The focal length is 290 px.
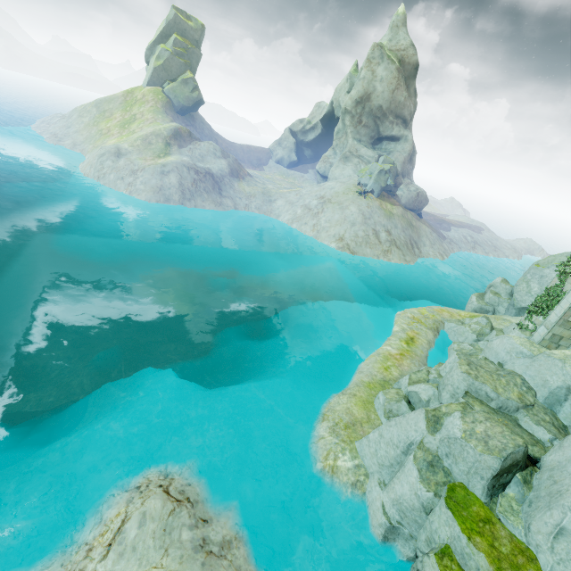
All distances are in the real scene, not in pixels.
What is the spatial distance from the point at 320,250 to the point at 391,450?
94.0 feet

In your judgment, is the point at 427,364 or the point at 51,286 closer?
the point at 427,364

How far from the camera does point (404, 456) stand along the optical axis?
417 inches

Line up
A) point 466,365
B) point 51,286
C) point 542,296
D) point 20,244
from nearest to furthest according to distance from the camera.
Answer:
point 466,365, point 542,296, point 51,286, point 20,244

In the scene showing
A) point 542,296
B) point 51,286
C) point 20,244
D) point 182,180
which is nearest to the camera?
point 542,296

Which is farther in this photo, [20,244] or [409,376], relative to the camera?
[20,244]

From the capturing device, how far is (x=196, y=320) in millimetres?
28125

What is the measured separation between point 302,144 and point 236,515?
6936 cm

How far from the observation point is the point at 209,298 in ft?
95.3

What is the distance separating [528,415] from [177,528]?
1309cm

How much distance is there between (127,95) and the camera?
53219mm

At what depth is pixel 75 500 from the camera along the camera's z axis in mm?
9219

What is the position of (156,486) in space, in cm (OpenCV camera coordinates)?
(-426, 665, 944)

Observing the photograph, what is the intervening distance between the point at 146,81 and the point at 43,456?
6410cm

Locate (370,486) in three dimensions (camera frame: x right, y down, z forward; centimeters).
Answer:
(335, 790, 1121)

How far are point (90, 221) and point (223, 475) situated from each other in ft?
106

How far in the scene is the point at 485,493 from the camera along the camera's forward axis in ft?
28.7

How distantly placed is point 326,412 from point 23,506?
1146 centimetres

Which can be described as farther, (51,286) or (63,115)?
(63,115)

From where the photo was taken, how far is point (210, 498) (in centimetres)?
998

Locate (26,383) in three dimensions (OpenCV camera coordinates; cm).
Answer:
(-1696, 639, 1869)

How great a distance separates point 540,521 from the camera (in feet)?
25.8

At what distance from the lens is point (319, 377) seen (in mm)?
17266
